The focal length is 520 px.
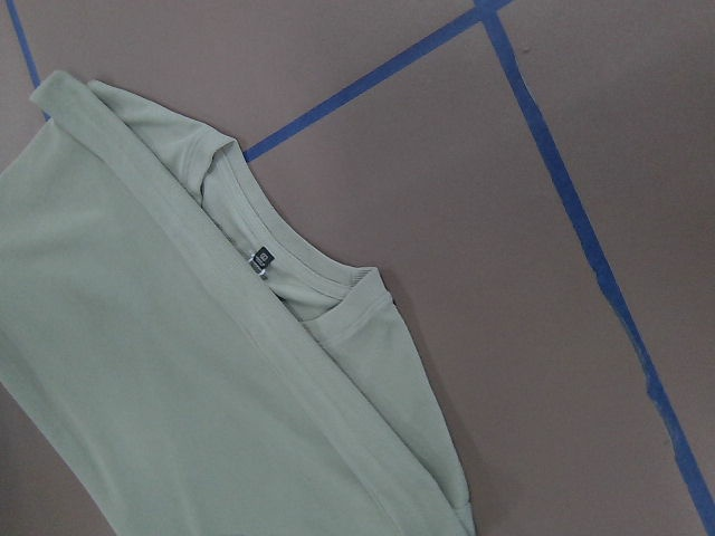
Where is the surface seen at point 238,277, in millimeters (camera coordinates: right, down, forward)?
(-95, 9, 409)

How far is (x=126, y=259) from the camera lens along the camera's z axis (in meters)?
0.46

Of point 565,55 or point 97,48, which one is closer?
point 565,55

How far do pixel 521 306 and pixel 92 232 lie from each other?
380mm

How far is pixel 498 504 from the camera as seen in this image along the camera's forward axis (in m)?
0.34

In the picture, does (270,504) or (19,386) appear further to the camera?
(19,386)

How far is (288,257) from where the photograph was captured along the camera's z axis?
1.273 ft

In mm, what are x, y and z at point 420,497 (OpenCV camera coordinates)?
(43, 160, 356)

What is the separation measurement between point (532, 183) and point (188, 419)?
0.33m

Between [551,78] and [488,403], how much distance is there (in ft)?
0.69

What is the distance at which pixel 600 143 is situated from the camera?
0.31m

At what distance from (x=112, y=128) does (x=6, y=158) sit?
0.15 m

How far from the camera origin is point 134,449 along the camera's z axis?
46.5cm

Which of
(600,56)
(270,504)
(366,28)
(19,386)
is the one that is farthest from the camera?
(19,386)

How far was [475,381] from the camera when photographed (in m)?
0.34

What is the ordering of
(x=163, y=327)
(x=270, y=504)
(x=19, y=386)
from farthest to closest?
1. (x=19, y=386)
2. (x=163, y=327)
3. (x=270, y=504)

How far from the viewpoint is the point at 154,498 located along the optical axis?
456mm

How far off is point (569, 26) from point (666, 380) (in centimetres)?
21.7

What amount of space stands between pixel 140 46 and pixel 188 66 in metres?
0.06

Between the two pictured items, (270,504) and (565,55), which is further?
(270,504)

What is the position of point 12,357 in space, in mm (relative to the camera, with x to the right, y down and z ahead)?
(-354, 94, 526)

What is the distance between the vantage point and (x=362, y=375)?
0.37 m

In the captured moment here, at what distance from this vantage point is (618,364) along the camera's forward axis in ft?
1.01
